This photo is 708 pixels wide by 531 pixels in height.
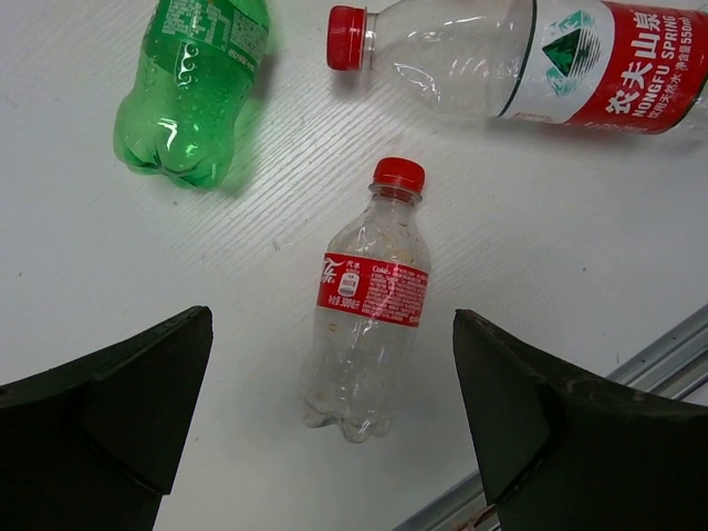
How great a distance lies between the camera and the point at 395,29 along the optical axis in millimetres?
235

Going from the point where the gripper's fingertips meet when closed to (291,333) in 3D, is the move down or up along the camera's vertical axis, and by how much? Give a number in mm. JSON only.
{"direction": "down", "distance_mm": 25}

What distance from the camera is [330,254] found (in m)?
0.247

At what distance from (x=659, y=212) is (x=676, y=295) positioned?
5.6cm

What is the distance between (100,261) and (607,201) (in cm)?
33.2

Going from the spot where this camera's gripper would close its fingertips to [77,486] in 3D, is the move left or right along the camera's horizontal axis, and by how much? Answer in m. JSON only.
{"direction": "left", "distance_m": 0.043}

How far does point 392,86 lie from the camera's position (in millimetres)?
272

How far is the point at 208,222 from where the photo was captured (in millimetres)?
281

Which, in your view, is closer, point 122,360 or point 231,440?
point 122,360

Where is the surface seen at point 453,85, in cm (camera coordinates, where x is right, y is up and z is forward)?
(5.8, 9.9, 23.2)

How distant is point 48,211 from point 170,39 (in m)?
0.149

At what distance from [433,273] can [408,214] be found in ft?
0.168

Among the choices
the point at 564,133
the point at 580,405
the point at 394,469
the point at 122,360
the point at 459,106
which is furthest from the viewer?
the point at 394,469

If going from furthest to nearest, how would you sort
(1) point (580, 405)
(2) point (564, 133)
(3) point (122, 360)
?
(2) point (564, 133) > (3) point (122, 360) > (1) point (580, 405)

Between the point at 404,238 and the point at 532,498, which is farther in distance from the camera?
the point at 404,238

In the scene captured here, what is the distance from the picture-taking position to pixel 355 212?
11.01 inches

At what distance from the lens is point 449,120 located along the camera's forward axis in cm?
27.5

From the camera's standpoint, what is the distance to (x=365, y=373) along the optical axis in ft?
0.754

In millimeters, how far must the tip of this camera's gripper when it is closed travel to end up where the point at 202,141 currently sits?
135

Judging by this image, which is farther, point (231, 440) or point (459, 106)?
point (231, 440)

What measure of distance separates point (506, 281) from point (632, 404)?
0.222 m

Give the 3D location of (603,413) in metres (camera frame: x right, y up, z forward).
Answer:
(0.037, -0.020, 0.061)

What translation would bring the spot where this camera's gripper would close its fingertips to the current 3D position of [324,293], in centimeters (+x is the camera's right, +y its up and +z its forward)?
(-0.6, 0.3, 9.3)

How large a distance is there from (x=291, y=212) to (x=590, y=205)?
191mm

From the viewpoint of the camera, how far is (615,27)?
0.207 m

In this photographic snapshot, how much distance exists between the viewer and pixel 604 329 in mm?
283

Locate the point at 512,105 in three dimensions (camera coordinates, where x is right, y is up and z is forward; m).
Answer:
(0.090, 0.088, 0.231)
